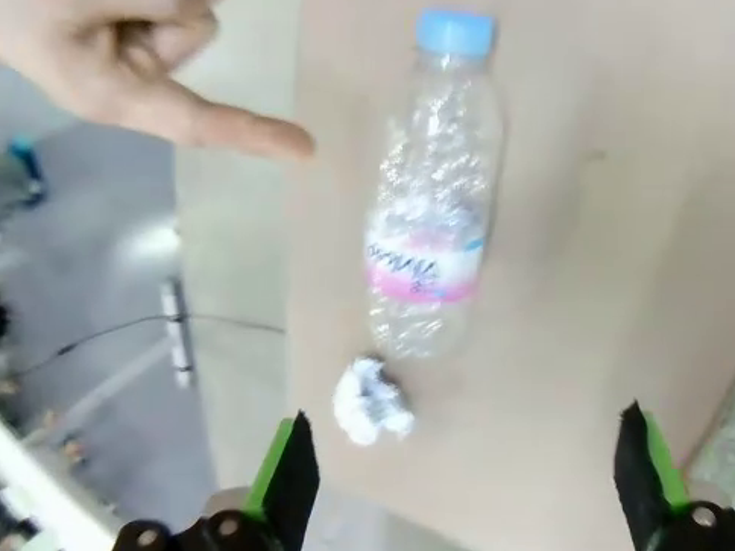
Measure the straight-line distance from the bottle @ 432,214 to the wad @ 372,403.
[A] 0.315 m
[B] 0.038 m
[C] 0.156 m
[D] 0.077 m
[C] 0.156 m
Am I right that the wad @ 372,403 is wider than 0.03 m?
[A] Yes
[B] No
[A] Yes
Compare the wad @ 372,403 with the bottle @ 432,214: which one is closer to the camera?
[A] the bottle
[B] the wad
[A] the bottle
